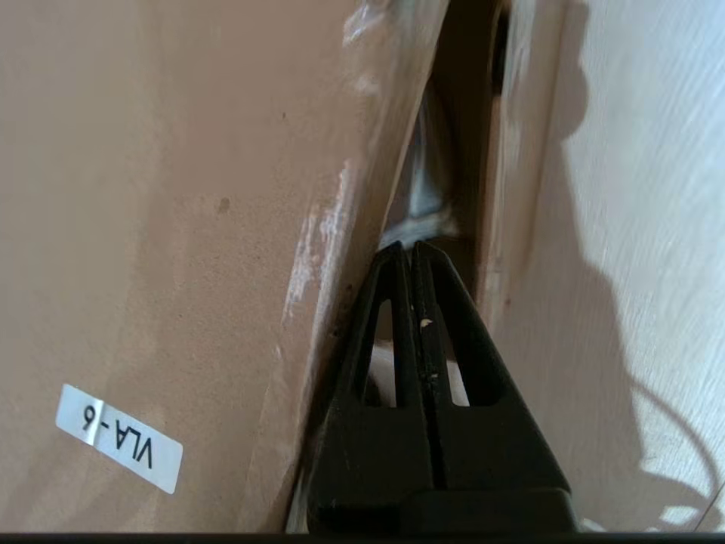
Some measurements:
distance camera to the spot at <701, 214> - 276mm.
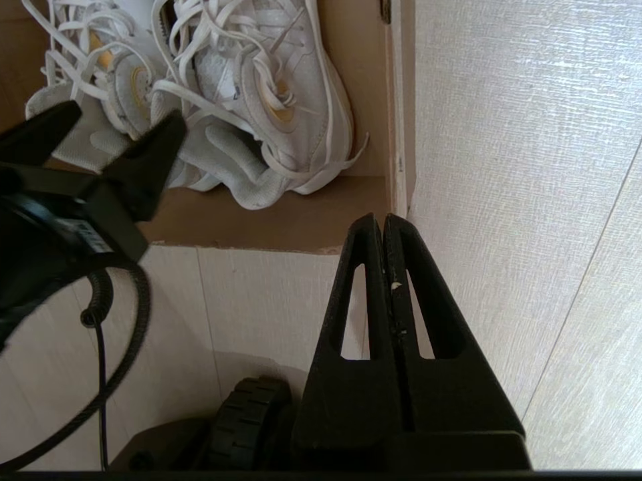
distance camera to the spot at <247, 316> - 541mm.
